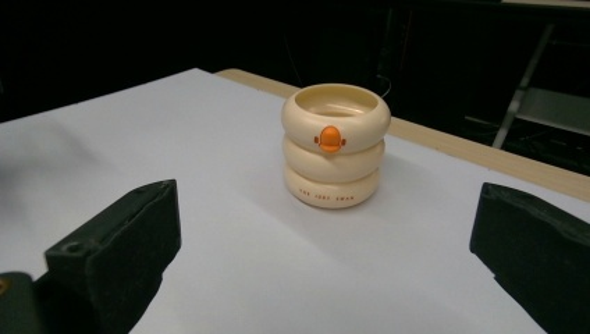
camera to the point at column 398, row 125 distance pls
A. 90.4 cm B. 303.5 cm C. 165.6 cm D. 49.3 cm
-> D
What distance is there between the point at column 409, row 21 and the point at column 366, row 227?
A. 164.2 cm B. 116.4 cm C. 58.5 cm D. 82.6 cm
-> A
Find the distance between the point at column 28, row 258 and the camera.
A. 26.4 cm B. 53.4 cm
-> A
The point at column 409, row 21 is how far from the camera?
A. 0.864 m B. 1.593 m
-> B
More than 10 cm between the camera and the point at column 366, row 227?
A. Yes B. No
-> A
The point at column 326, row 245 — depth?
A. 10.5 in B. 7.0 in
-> A
